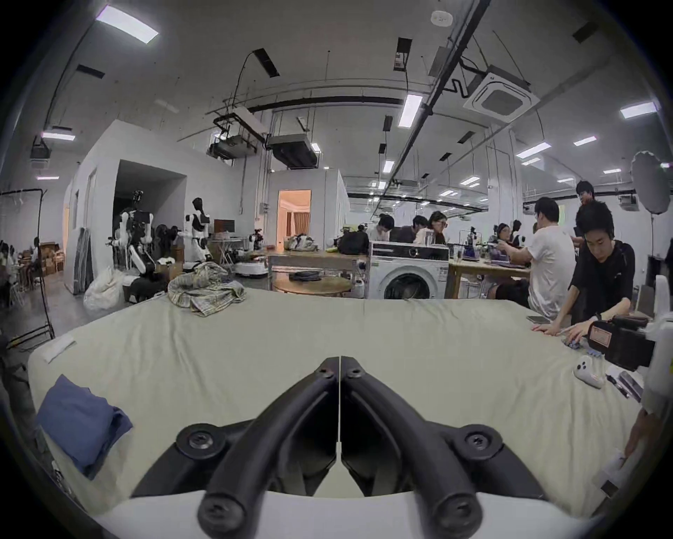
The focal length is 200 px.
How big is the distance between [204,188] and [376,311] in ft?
18.00

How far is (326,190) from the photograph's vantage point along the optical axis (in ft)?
19.91

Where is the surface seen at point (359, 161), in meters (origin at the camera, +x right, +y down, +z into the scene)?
(0.961, -4.591, 7.623)

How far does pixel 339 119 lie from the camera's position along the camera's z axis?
572.3cm

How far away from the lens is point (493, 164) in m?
4.65

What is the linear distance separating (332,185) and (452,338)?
6.26 m

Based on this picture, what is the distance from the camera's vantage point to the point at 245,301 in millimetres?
826

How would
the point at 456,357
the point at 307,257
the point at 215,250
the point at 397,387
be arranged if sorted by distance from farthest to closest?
the point at 215,250, the point at 307,257, the point at 456,357, the point at 397,387

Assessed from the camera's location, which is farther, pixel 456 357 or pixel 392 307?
pixel 392 307

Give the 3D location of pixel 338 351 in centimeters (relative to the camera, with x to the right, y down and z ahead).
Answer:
(0.4, 21.3, 49.8)

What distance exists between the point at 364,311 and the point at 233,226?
5507 mm

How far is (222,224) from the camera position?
461.6 centimetres

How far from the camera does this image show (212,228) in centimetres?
458.8

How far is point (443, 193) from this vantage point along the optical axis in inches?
296.09

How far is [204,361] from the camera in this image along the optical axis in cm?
37.4

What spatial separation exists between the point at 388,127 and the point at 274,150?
14.381 ft

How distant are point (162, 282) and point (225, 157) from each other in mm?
4782

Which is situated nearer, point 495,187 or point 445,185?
point 495,187

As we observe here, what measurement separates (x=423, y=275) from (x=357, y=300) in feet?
2.10

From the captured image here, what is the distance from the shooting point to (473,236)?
5411 millimetres

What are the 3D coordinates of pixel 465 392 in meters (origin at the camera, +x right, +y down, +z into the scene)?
(0.271, 0.257, 0.313)

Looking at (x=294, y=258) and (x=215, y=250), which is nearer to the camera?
(x=294, y=258)

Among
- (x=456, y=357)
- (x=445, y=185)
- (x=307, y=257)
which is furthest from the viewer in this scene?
(x=445, y=185)
